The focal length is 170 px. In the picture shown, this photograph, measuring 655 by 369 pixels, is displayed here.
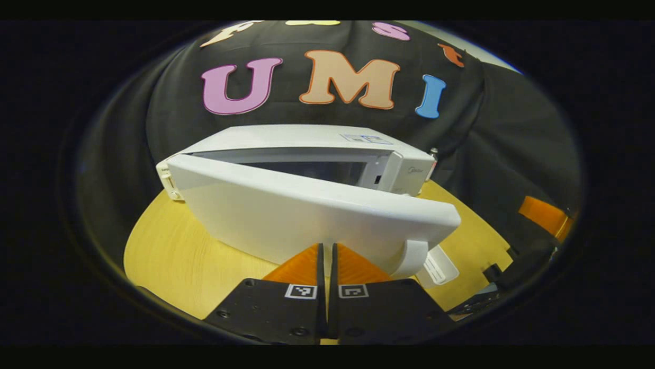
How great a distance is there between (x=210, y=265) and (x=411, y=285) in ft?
1.12

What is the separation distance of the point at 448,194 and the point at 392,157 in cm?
52.7

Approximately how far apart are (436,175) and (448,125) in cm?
33.8

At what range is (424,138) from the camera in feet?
2.07

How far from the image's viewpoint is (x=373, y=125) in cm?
58.6

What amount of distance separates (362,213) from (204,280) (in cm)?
31.8

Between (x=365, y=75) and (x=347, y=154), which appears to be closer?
(x=347, y=154)

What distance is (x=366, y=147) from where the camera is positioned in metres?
0.24

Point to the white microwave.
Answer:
(308, 142)

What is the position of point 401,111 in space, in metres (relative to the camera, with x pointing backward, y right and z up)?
(-0.565, 0.289, 0.327)

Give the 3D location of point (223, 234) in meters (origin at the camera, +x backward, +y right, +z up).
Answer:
(-0.226, -0.170, -0.092)

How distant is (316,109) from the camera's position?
0.52 m

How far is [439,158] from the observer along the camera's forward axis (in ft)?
2.37

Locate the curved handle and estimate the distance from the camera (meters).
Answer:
[413,257], 0.119 meters

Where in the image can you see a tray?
(437,265)

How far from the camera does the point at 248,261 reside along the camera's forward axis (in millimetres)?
265

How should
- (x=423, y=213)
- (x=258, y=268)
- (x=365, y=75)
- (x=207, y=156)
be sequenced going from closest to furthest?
(x=423, y=213)
(x=207, y=156)
(x=258, y=268)
(x=365, y=75)

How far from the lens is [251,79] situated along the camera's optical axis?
0.41 meters

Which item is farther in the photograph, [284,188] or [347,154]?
[347,154]

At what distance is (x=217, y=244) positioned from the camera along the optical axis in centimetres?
28.7
